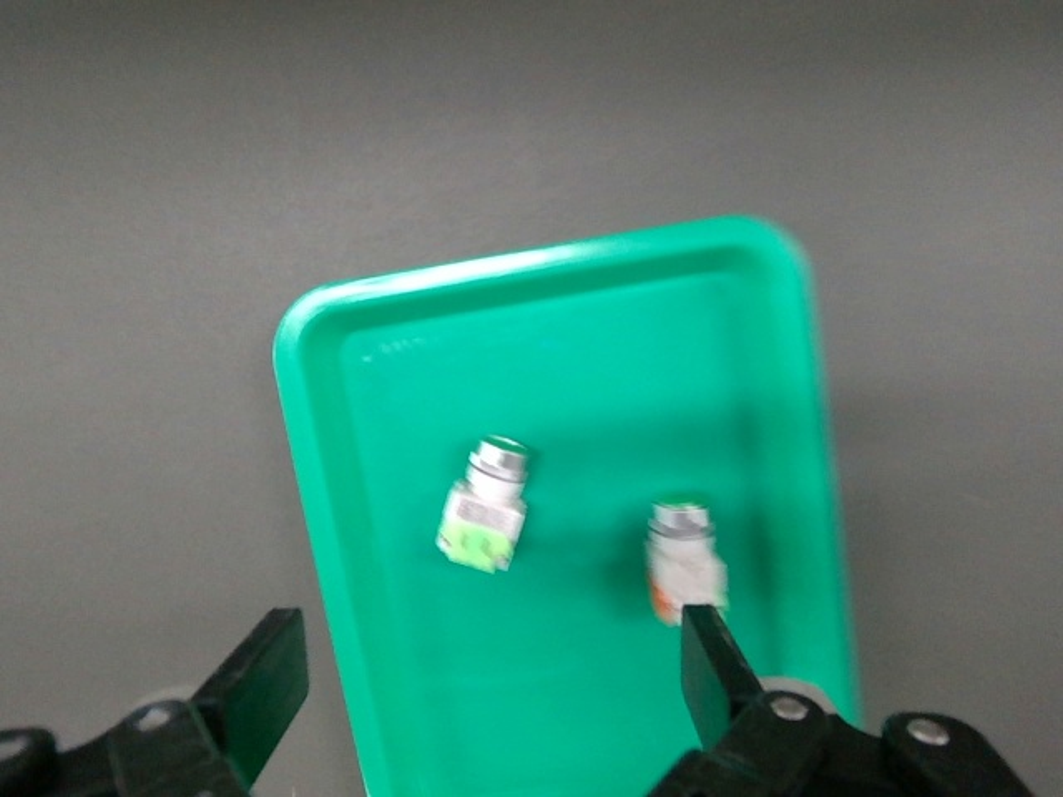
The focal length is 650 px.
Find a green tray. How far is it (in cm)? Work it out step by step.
Position in the image: (565, 400)
Opposite edges: (315, 569), (836, 479)
Apparent size = √((836 − 315)² + (569 − 479)²) = 529 px
Physical size ≈ 27.1 cm
Distance from the camera = focal length × physical size / apparent size = 650 × 27.1 / 529 = 33.3 cm
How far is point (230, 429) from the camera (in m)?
0.356
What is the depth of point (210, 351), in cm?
35.1
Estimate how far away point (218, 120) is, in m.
0.336
